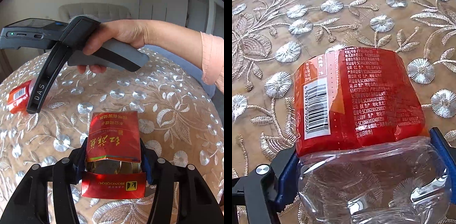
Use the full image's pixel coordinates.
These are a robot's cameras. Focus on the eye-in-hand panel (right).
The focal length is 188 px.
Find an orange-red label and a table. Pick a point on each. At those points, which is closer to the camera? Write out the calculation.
Orange-red label: at (356, 104), depth ≈ 9.8 cm
Table: at (310, 6), depth ≈ 20.0 cm
Comparison: 9.8 < 20.0
Closer: orange-red label
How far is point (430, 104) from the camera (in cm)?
14.8
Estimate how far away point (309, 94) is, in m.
0.101
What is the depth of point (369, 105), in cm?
9.9
